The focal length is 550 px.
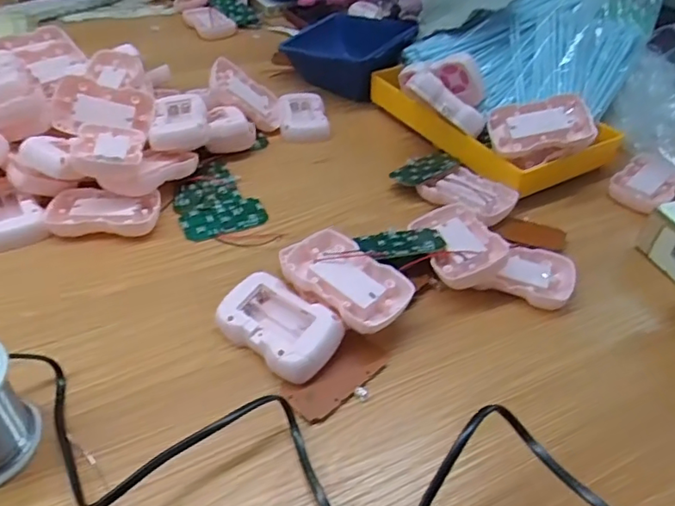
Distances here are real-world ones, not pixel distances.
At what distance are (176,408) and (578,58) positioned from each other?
50.3 centimetres

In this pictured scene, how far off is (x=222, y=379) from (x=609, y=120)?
0.465 m

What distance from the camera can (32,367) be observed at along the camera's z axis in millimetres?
345

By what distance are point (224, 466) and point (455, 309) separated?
0.199m

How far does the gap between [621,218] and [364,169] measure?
0.785 ft

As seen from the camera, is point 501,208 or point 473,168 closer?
point 501,208

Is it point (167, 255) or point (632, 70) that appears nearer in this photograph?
point (167, 255)

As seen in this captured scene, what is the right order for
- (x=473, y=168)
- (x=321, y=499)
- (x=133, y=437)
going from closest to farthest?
(x=321, y=499)
(x=133, y=437)
(x=473, y=168)

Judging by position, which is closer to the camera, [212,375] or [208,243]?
[212,375]

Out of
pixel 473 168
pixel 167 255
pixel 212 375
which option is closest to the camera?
pixel 212 375

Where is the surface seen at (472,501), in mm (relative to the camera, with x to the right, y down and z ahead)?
(76, 140, 310)

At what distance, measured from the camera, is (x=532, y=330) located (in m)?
0.399

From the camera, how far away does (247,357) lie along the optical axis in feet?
1.225

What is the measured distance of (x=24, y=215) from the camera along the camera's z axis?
1.488 feet

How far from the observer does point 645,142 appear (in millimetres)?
539

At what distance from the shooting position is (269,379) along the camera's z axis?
359 millimetres

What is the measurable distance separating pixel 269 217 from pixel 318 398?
0.636 ft

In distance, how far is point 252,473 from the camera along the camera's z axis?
1.037ft

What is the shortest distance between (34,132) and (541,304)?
462mm

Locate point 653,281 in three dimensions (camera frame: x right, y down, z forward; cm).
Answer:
(26.4, 2.4, 45.9)

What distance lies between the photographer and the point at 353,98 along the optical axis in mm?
667

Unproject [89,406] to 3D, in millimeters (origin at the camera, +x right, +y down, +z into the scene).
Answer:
(-154, 95, 341)

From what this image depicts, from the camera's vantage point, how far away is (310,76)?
0.682 m
